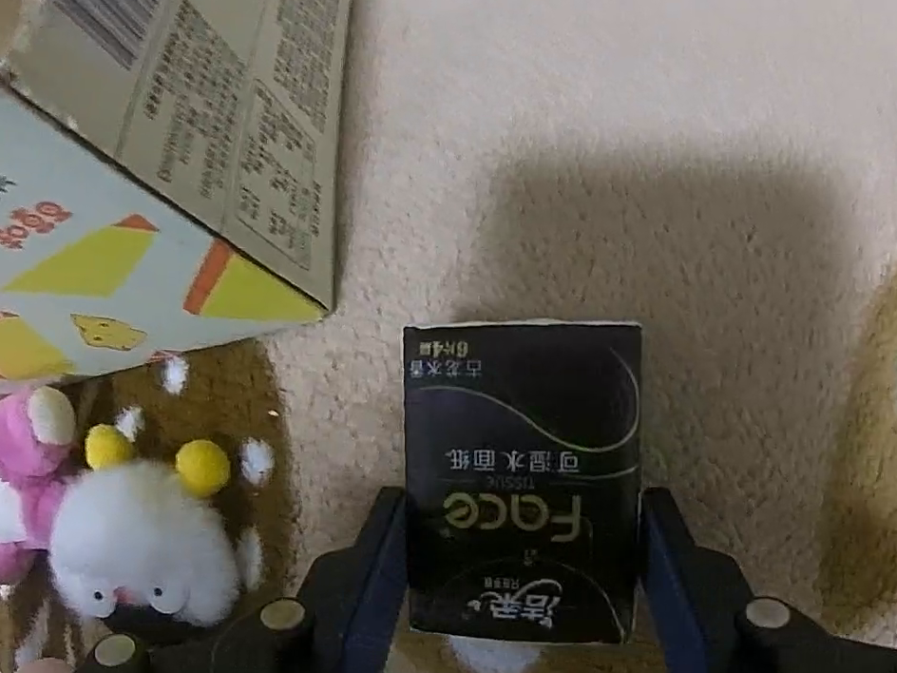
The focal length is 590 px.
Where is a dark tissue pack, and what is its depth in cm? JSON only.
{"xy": [524, 478], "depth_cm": 10.5}
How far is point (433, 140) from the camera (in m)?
0.166
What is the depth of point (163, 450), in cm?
16.4
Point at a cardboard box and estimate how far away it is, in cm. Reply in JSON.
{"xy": [96, 174], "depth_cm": 7.7}
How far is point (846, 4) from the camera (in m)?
0.149
